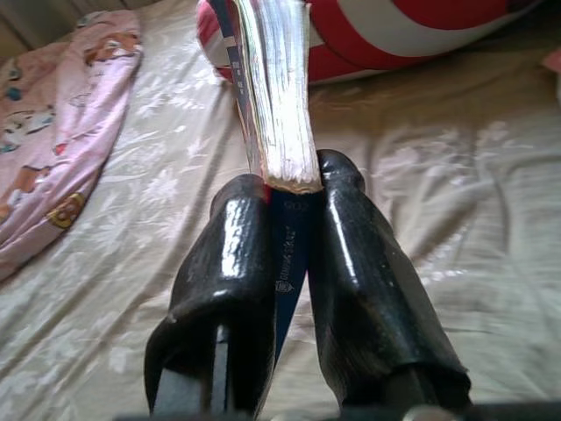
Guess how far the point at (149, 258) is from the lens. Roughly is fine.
0.55 m.

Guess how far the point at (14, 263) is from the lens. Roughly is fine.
0.63 m.

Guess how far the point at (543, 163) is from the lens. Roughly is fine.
0.42 m.

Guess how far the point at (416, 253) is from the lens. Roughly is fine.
0.41 m.

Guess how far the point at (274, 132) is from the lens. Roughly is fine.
0.08 m.

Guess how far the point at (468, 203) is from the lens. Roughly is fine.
0.42 m.

